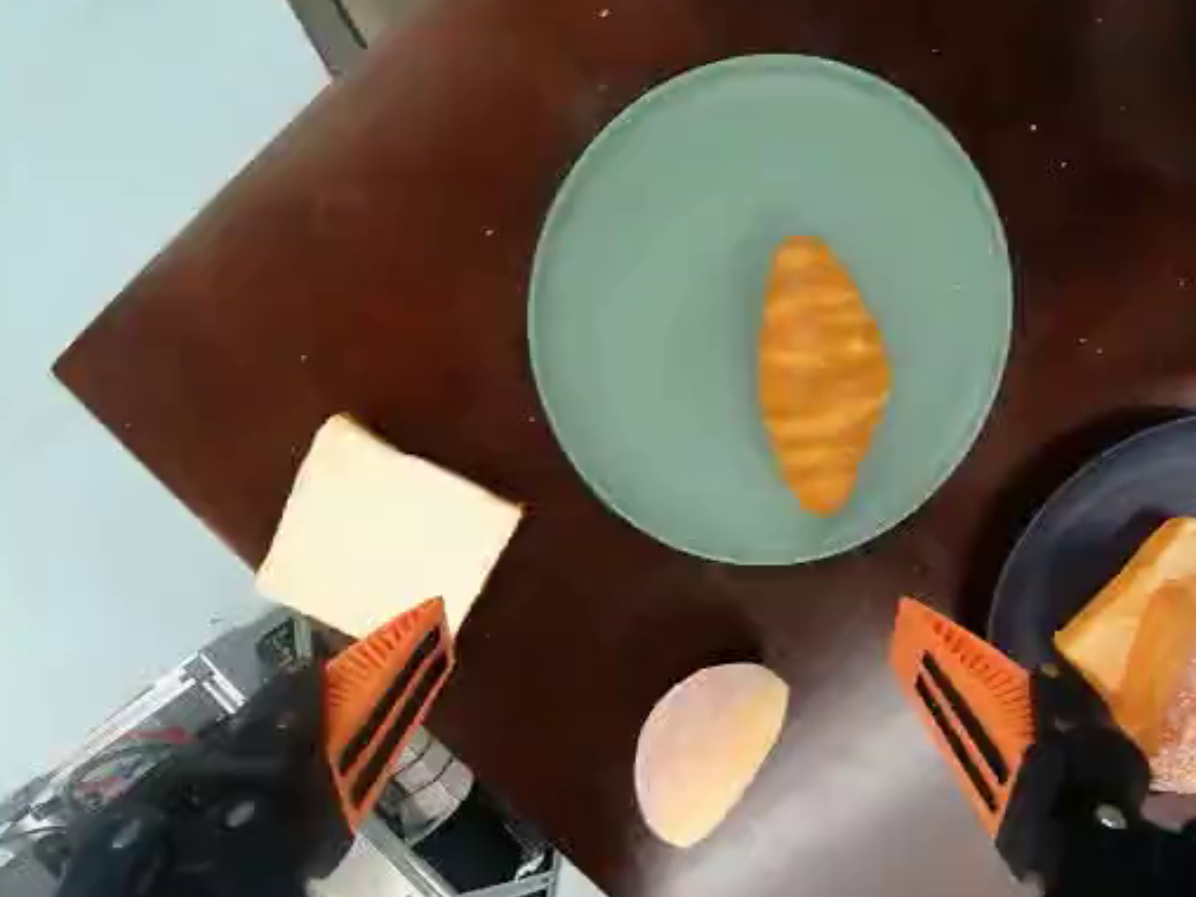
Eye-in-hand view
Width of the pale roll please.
68 millimeters
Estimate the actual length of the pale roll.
111 millimeters
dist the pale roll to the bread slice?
213 millimeters
